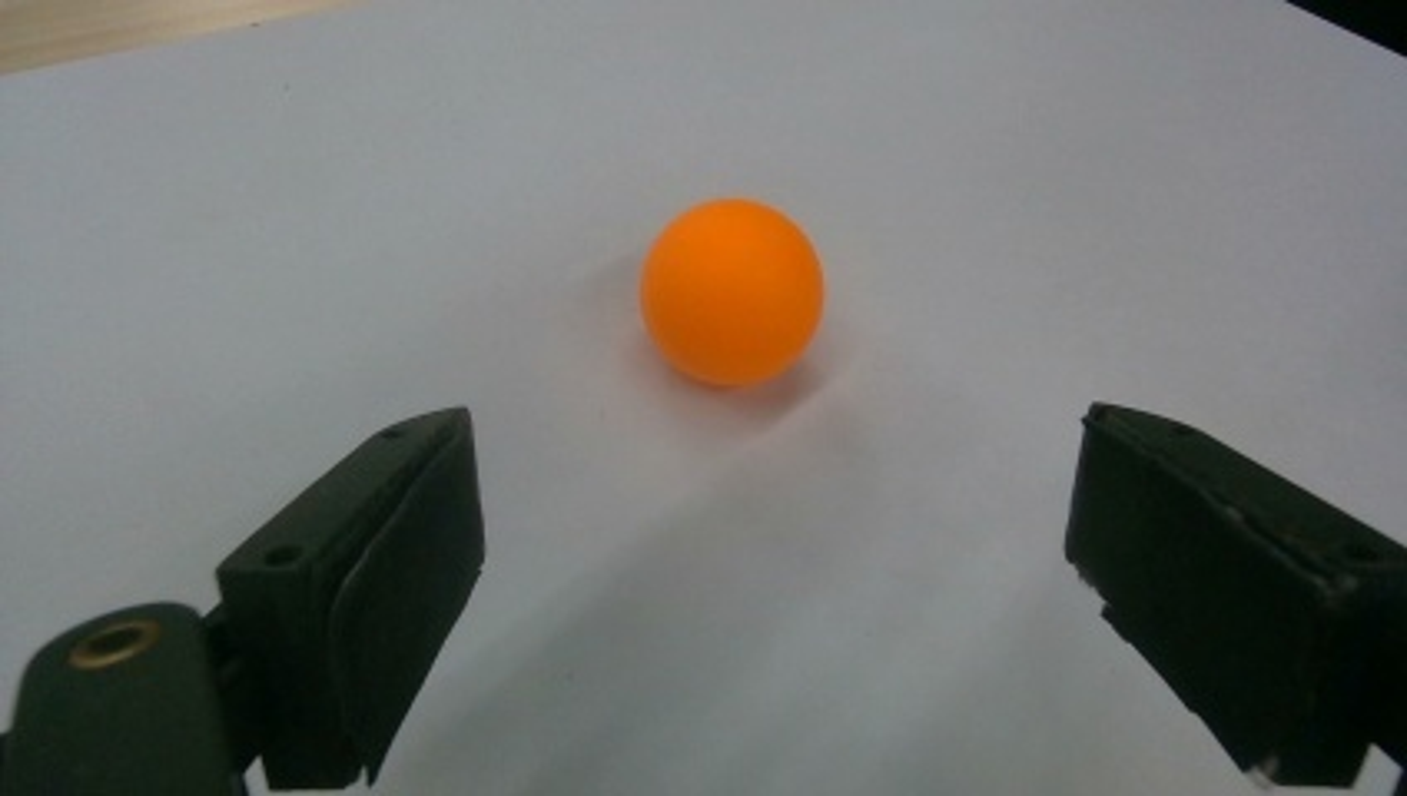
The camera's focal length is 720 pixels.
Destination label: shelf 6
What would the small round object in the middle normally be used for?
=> Playing table tennis, most likely
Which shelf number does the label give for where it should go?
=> Shelf 6
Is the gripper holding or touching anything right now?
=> No, the gripper is open and isn't holding anything.
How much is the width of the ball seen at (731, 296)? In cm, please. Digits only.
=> 3.8
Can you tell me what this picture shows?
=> An orange ball rests on a plain whitish surface, with the two dark jaws of an open gripper in the foreground.
